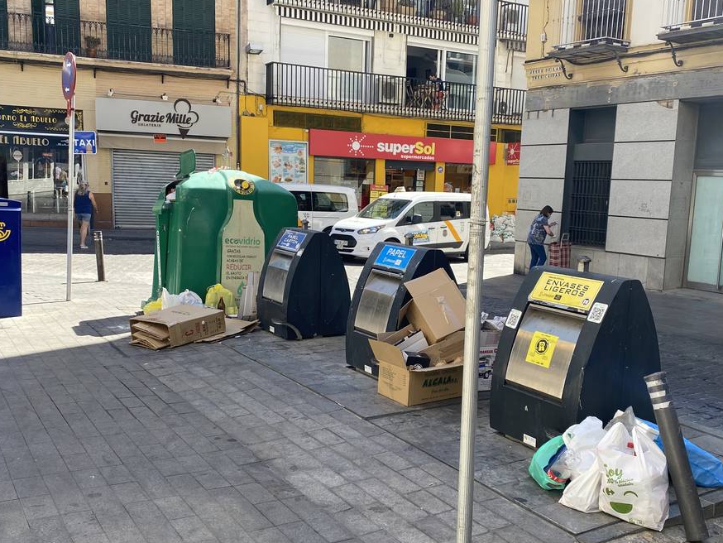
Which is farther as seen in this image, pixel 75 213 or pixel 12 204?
pixel 75 213

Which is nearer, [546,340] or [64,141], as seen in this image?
[546,340]

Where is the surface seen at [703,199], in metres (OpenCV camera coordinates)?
(6.39, -1.34, 14.55)

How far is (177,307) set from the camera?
30.6 ft

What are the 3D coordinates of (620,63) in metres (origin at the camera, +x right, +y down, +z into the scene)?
(5.00, -4.01, 15.18)

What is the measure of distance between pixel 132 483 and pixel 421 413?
2448 mm

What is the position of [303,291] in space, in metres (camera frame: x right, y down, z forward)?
(-0.67, 0.24, 9.17)

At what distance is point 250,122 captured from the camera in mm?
27099

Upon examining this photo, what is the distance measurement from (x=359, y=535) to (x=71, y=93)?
28.8 ft

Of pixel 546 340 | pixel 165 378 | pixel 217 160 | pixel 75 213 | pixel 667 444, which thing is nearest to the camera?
pixel 667 444

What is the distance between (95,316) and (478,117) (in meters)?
8.32

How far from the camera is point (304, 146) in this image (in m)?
27.8

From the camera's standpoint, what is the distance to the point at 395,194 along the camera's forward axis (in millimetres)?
20521

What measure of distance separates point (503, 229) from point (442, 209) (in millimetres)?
7823

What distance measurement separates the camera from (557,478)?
15.7ft

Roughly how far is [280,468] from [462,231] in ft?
51.2

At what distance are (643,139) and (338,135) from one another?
48.4ft

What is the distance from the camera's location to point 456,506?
4.72m

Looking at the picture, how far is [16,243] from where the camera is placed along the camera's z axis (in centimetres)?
1022

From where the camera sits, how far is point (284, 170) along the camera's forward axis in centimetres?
2772

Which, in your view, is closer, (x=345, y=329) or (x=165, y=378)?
(x=165, y=378)

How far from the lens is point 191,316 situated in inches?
355

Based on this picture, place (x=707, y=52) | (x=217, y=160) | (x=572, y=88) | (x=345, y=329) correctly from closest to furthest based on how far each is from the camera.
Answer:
(x=345, y=329), (x=707, y=52), (x=572, y=88), (x=217, y=160)
